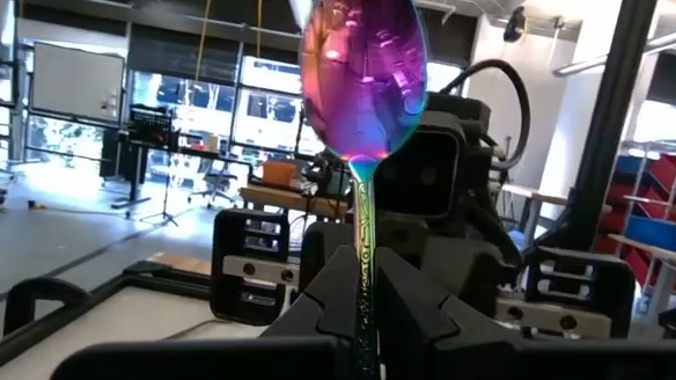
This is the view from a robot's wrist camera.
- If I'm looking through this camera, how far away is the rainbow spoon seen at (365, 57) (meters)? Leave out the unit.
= 0.090
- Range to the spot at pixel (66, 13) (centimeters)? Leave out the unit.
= 373.1
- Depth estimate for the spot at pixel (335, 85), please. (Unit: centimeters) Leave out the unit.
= 9.1
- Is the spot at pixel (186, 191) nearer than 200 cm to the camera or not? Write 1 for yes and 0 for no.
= 0
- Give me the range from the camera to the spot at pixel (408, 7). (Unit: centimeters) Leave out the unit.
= 8.9
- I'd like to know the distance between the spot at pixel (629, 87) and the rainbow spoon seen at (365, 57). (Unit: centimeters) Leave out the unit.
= 62.6
